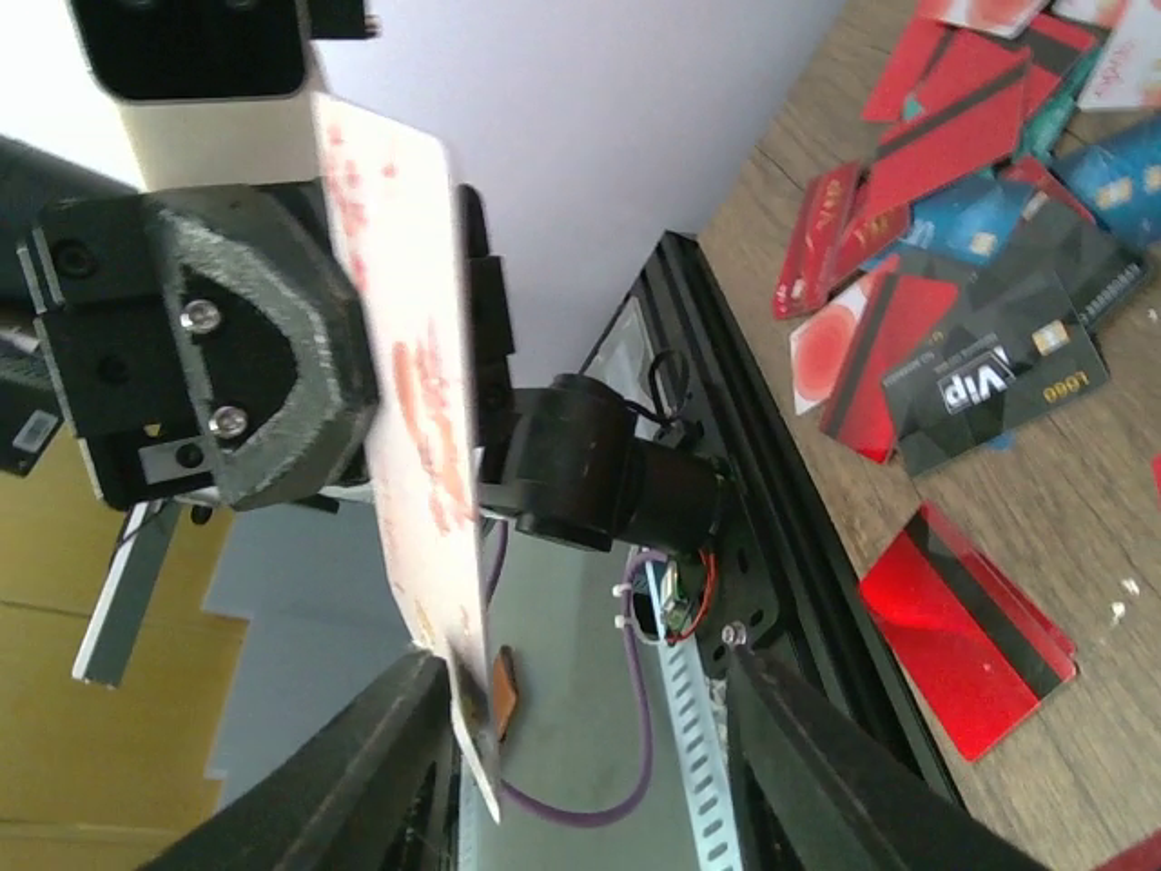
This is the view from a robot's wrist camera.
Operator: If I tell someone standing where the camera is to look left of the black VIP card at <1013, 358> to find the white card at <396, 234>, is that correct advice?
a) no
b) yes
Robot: b) yes
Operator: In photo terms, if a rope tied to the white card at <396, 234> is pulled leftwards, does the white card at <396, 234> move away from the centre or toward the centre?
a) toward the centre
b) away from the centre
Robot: b) away from the centre
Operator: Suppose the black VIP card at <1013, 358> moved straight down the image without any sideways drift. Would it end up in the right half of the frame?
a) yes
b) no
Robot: a) yes
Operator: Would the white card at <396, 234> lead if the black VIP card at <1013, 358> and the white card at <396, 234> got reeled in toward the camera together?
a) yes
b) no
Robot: a) yes
